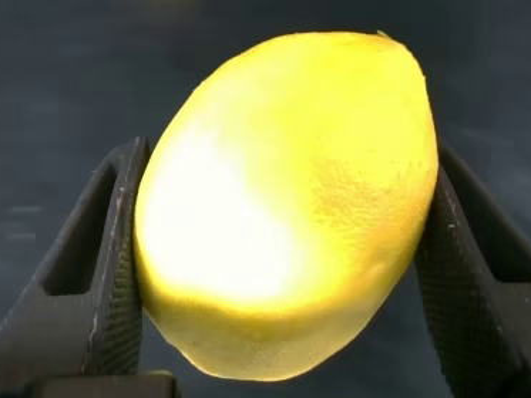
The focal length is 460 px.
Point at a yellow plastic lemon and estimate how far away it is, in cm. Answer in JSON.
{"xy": [289, 179], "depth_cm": 8.1}
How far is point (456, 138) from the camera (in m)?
0.176
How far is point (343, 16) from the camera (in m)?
0.154
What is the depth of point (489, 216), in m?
0.094
